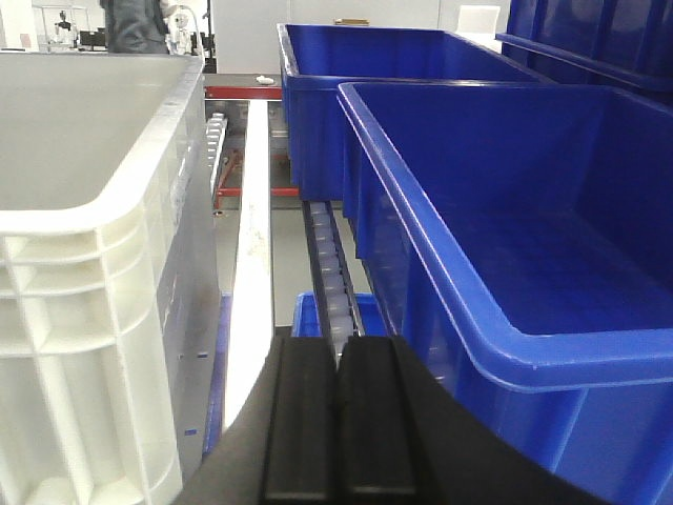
[request] Depth estimate for the spot at pixel (547, 485), please.
[reply] The depth of the spot at pixel (547, 485) is 6.7 centimetres.
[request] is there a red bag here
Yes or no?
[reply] No.
[request] Locate a blue bin with one point.
[reply] (494, 230)
